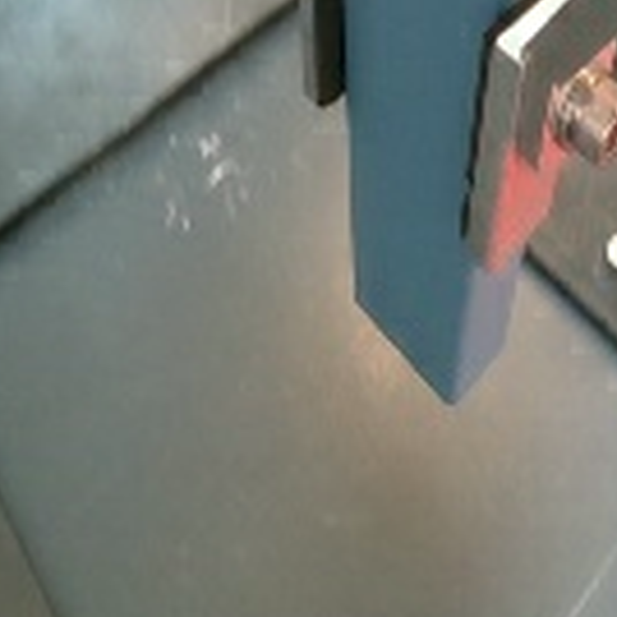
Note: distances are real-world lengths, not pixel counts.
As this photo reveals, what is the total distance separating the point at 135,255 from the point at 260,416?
0.281 ft

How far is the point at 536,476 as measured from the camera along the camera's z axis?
0.854 ft

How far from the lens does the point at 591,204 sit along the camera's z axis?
0.992ft

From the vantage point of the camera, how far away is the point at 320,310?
302 millimetres

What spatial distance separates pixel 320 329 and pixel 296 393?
0.079 feet

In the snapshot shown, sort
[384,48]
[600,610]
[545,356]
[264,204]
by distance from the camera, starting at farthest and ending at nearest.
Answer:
[264,204]
[545,356]
[600,610]
[384,48]

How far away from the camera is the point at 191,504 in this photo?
0.272 m

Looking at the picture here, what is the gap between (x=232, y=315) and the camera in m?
0.305

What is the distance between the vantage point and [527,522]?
25.3cm

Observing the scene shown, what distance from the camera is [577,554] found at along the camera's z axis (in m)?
0.246

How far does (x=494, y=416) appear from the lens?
0.894 feet

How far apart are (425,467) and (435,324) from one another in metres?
0.102

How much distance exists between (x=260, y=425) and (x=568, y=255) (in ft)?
0.448

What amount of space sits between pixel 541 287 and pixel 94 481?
0.612 ft

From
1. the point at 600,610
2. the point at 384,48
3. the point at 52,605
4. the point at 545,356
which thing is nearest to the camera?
the point at 384,48

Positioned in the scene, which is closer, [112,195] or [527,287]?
[527,287]

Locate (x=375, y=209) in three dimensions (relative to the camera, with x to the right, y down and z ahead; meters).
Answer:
(0.016, -0.018, 0.173)

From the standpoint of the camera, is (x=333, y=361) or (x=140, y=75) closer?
(x=333, y=361)

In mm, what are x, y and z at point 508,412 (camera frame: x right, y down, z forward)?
(77, 30, 273)

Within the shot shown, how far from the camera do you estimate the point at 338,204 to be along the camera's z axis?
0.326m

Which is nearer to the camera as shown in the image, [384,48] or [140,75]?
[384,48]

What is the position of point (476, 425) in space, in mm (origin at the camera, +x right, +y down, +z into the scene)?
(64, 34, 272)

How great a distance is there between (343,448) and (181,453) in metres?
0.061
